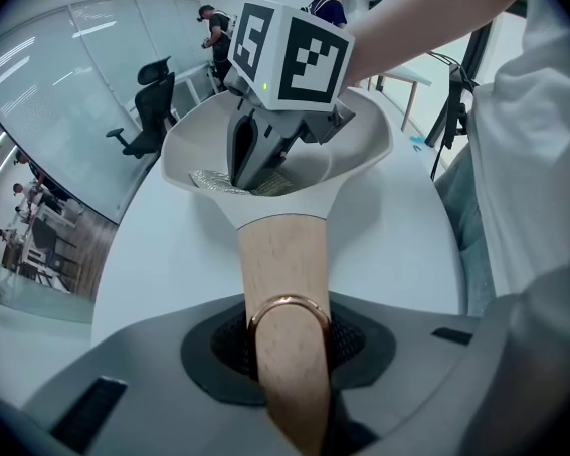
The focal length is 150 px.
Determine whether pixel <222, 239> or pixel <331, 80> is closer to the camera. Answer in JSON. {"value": "pixel <331, 80>"}
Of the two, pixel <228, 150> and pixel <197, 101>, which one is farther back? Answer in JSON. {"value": "pixel <197, 101>"}
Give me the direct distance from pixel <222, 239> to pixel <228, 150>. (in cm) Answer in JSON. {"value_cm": 12.2}
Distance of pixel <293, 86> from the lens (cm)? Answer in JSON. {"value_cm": 7.6}
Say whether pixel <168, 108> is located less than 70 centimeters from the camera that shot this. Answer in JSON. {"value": false}
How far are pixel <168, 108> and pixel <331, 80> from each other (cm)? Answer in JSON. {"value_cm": 176.6}
